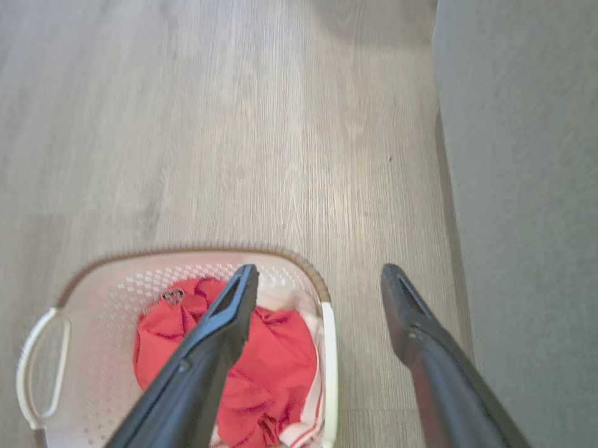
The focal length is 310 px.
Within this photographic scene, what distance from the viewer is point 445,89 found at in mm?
326

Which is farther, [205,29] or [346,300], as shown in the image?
[205,29]

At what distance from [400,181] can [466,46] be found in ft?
0.715

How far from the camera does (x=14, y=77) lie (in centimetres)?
74.8

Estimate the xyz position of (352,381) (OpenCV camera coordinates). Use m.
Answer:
(0.072, 0.211, 0.408)

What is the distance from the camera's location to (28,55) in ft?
2.494

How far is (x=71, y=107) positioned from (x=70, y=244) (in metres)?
0.320

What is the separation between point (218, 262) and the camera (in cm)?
34.4

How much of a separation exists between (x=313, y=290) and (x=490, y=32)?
27.0 centimetres

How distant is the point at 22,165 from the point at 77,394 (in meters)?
0.550

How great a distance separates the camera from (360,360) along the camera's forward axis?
16.21 inches

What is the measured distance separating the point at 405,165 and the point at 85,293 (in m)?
0.450

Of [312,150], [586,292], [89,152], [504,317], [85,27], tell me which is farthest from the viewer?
[85,27]

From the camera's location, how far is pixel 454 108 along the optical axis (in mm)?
303

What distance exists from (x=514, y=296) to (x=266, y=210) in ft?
1.167

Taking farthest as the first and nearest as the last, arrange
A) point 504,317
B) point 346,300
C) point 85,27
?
1. point 85,27
2. point 346,300
3. point 504,317

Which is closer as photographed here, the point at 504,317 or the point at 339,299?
the point at 504,317

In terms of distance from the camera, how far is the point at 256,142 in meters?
0.533

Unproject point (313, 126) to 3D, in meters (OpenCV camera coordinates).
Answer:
(0.025, -0.166, 0.518)

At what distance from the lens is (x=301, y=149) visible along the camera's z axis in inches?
20.07

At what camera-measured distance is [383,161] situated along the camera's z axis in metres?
0.474

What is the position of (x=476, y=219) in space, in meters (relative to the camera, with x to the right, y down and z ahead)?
(0.160, -0.004, 0.266)

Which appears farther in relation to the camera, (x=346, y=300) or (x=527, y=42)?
(x=346, y=300)
